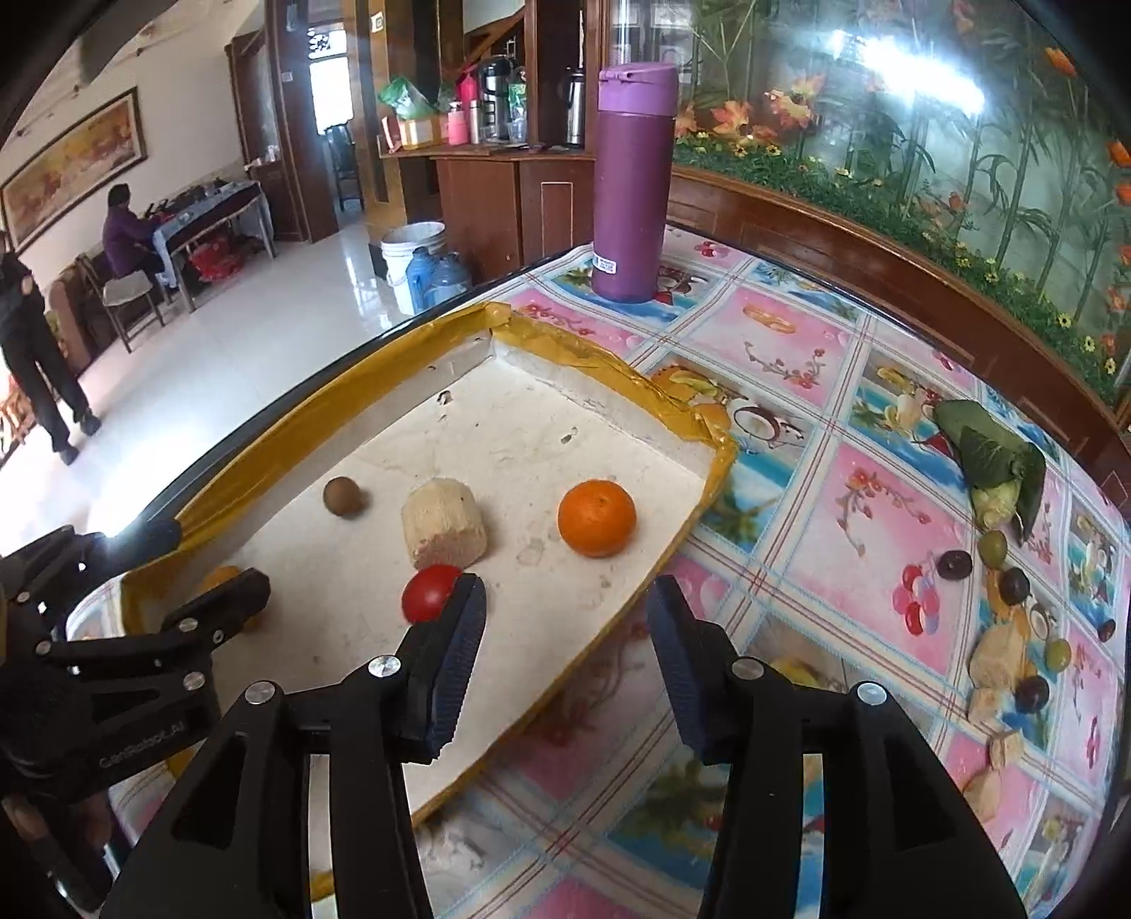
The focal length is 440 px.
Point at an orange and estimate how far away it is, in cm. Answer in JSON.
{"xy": [594, 512], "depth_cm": 18.6}
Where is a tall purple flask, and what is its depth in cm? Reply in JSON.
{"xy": [634, 154], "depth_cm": 26.8}
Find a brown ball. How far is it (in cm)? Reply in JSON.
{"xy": [343, 499], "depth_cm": 20.4}
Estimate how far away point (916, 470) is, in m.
0.241
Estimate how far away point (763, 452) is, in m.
0.250
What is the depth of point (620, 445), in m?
0.245
